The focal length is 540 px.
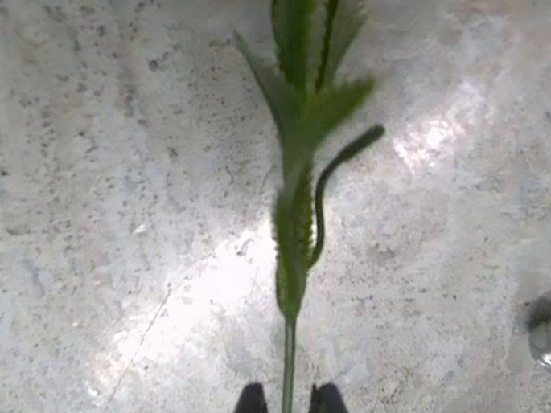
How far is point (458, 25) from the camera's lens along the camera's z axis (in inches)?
4.04

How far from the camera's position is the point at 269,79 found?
0.332 ft

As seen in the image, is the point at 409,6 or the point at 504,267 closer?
the point at 409,6

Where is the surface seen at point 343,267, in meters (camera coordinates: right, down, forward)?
(0.016, 0.012, 0.130)

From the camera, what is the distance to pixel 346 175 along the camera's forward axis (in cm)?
11.7

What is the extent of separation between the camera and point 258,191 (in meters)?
0.12

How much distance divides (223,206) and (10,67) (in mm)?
51

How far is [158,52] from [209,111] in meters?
0.01

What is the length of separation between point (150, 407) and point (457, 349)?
7.9cm

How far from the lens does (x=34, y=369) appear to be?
0.467 feet

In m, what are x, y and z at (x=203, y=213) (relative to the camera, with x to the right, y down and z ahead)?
(-0.016, 0.000, 0.122)

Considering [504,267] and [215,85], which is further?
[504,267]

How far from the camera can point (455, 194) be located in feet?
0.40

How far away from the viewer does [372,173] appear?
118 mm

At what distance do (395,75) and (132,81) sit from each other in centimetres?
5.3

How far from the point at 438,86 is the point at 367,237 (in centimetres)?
3.6

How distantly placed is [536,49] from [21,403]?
5.72 inches

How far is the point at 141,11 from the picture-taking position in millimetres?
100

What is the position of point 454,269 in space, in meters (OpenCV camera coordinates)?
(0.042, 0.013, 0.131)

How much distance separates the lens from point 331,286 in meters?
0.13
